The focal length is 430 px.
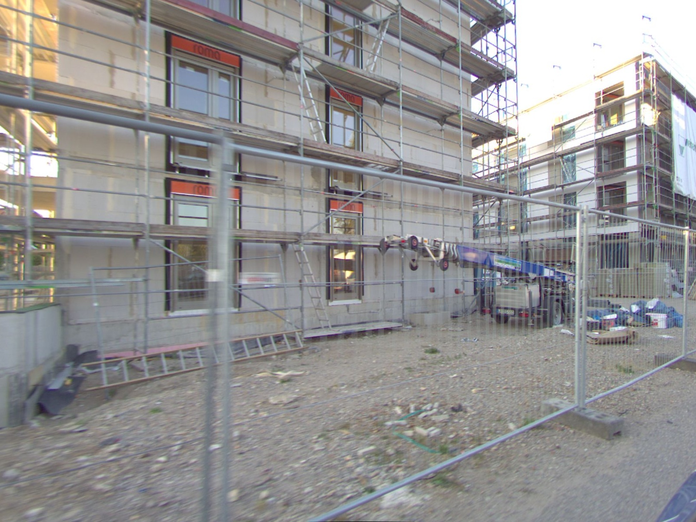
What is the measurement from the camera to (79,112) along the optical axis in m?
1.45

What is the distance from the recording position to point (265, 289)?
1004 centimetres

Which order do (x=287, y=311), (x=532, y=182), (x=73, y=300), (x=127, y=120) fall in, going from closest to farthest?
(x=127, y=120)
(x=73, y=300)
(x=287, y=311)
(x=532, y=182)

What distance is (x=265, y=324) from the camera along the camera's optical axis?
997 centimetres

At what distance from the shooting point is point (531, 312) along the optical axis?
34.6ft

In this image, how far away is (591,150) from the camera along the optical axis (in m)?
27.2

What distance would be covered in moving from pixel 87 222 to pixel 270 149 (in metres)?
6.15

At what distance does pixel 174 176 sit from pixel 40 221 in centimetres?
276

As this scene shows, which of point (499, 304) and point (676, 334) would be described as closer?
point (676, 334)

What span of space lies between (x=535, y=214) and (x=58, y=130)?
30.7 m

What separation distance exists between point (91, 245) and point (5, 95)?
7.54 metres

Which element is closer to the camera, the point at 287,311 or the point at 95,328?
the point at 95,328

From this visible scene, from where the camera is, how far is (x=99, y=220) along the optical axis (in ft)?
26.3

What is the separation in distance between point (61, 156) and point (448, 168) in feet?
30.9

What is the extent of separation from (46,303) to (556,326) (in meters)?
9.90

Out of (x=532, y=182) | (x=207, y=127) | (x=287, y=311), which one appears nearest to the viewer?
(x=207, y=127)

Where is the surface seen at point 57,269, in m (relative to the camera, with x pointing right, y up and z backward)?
(-5.02, -0.13, -7.65)

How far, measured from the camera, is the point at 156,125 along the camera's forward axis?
158cm

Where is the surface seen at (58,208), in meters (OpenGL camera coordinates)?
(-5.02, 0.89, -7.65)

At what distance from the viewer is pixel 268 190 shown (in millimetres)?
10159

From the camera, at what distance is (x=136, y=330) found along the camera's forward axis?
791 centimetres

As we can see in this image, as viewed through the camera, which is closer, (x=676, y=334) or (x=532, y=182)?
(x=676, y=334)

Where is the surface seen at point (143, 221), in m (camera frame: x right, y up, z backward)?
(-3.97, 0.74, -8.51)
